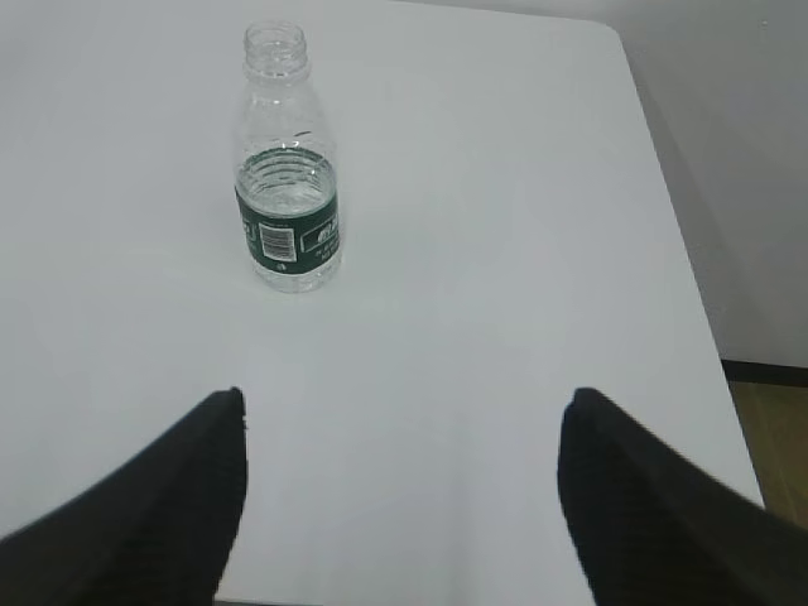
Measured left/right from the fingertips, the dark green label @ (287, 245) sits 6.4 cm left.
The approach depth from the fingertips to the dark green label @ (287, 245) is about 24.8 cm.
The bottle @ (284, 145) lies roughly 24.1 cm from the fingertips.
